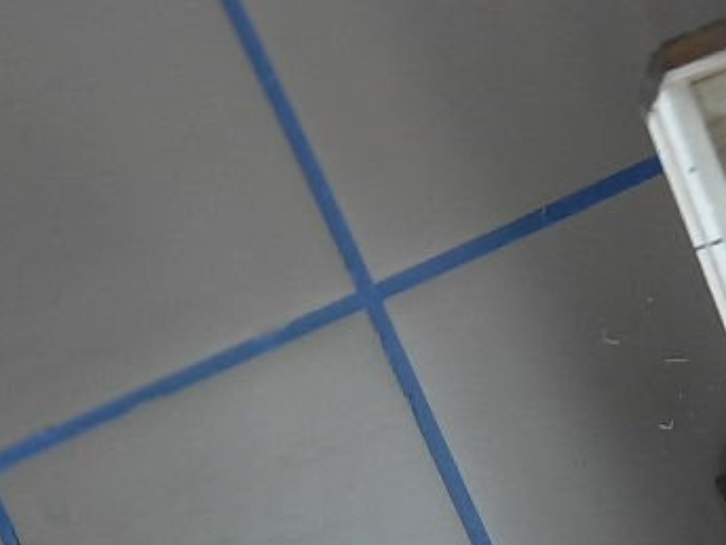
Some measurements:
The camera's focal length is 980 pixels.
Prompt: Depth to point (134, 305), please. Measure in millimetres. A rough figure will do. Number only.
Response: 529

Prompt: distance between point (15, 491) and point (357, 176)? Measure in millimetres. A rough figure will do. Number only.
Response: 253

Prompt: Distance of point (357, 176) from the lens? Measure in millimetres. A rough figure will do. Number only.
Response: 506

